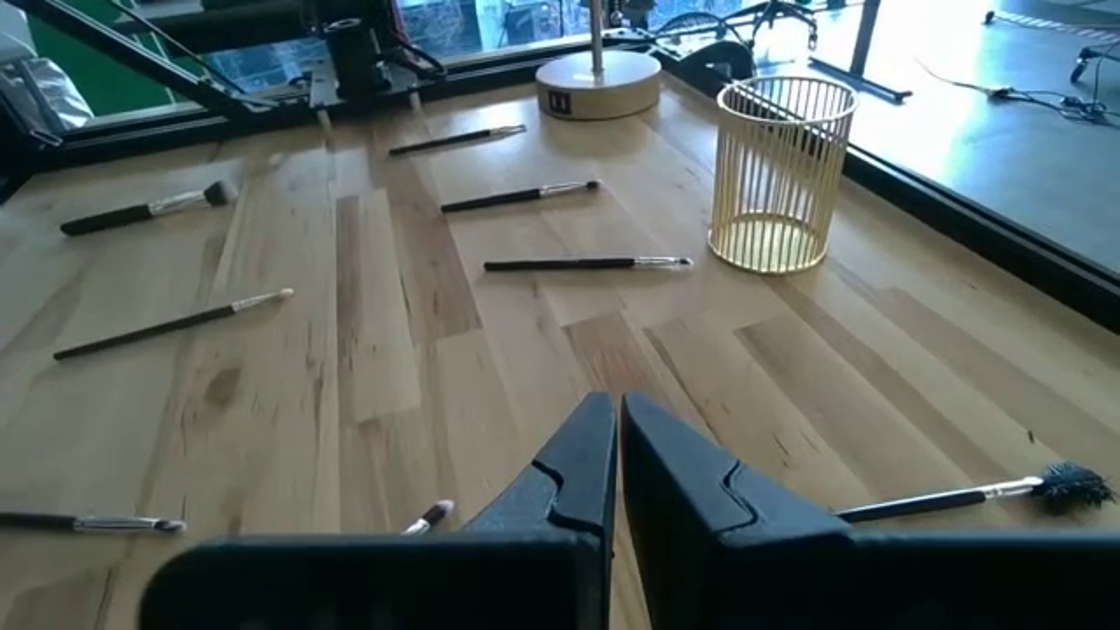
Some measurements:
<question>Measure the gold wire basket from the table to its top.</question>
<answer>0.097 metres.</answer>
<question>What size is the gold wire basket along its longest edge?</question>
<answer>0.125 metres.</answer>
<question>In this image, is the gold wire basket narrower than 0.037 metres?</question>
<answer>No.</answer>
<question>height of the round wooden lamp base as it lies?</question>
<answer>0.033 metres.</answer>
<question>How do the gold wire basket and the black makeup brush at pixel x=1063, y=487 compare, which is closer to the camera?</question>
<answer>The black makeup brush.</answer>
